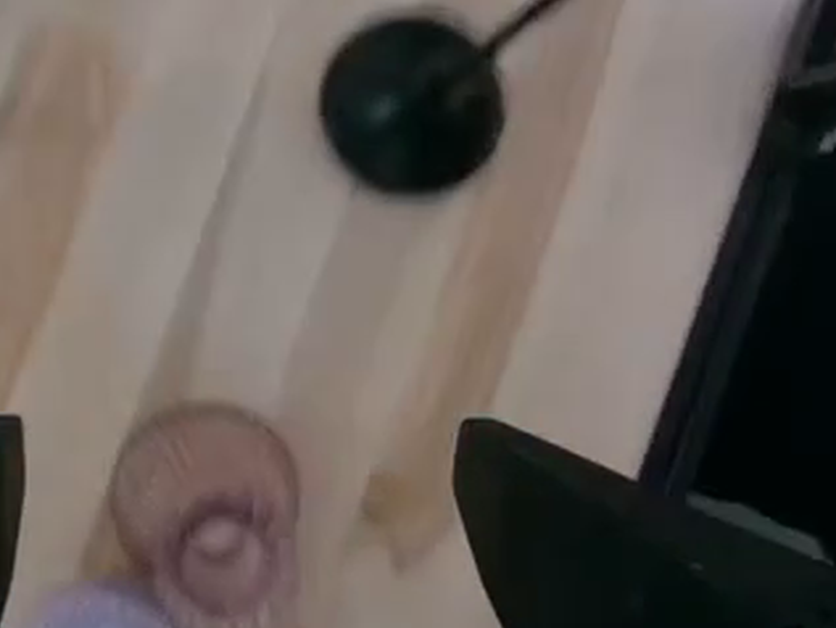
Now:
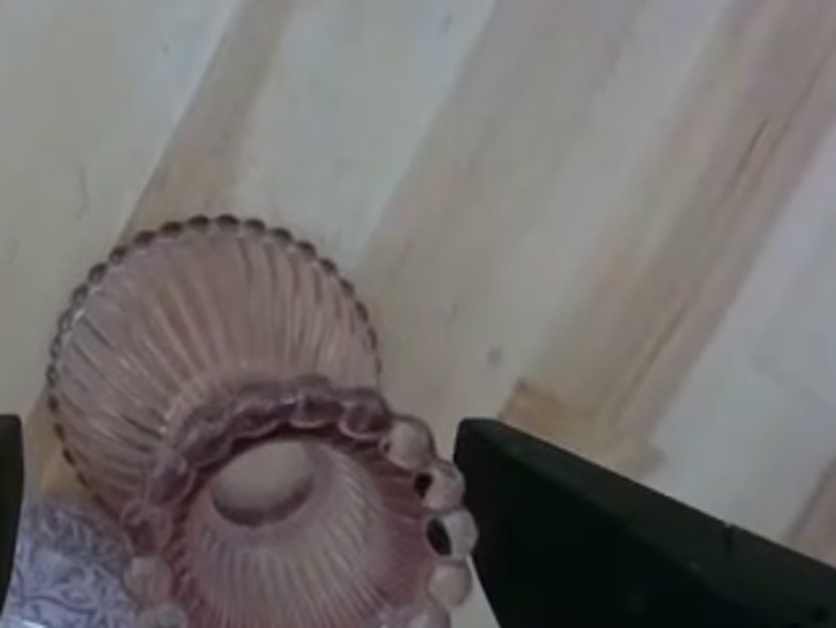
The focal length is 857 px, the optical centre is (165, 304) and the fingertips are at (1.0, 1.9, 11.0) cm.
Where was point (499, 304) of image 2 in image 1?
[354, 430]
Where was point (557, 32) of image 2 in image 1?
[360, 279]
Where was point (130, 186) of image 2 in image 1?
[133, 392]
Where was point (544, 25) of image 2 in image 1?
[352, 276]
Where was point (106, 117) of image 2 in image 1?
[117, 357]
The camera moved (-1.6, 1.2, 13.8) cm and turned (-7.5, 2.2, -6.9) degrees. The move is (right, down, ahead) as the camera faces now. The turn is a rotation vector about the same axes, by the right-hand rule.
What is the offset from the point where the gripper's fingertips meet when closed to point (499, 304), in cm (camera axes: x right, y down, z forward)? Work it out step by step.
Match in image 1: (354, 430)
Lens distortion: small
With the camera's turn undone = (354, 430) rotated by (7.5, -2.2, 6.9) degrees = (308, 336)
Parallax in x = 308 - 499 = -191 px
Pixels from centre = 308 - 165 = 143 px
Depth = (focal length · move right - pixels from centre · move ahead) / parallax = (857 · (-1.6) - 143 · 13.8) / (-191) = (-1371.2 - 1973.4) / (-191) = -3344.6 / (-191) = 17.5 cm
Right of the camera = (x - centre x) · depth / focal length = (499 - 165) · 17.5 / 857 = 6.8 cm
Down from the camera = (y - centre y) · depth / focal length = (304 - 304) · 17.5 / 857 = 0.0 cm
Offset = (right, down, depth) - fingertips = (6.8, 0.0, 17.5) - (1.0, 1.9, 11.0) = (5.8, -1.9, 6.5) cm
Between the fingers? no
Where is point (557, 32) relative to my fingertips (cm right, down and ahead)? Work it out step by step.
Match in image 1: (360, 279)
Lens distortion: small
With the camera's turn undone = (360, 279) rotated by (7.5, -2.2, 6.9) degrees = (336, 188)
Parallax in x = 336 - 557 = -221 px
Pixels from centre = 336 - 165 = 171 px
Depth = (focal length · move right - pixels from centre · move ahead) / parallax = (857 · (-1.6) - 171 · 13.8) / (-221) = (-1371.2 - 2359.8) / (-221) = -3731 / (-221) = 16.9 cm
Right of the camera = (x - centre x) · depth / focal length = (557 - 165) · 16.9 / 857 = 7.7 cm
Down from the camera = (y - centre y) · depth / focal length = (32 - 304) · 16.9 / 857 = -5.4 cm
Offset = (right, down, depth) - fingertips = (7.7, -5.4, 16.9) - (1.0, 1.9, 11.0) = (6.7, -7.3, 5.9) cm
Between the fingers? no
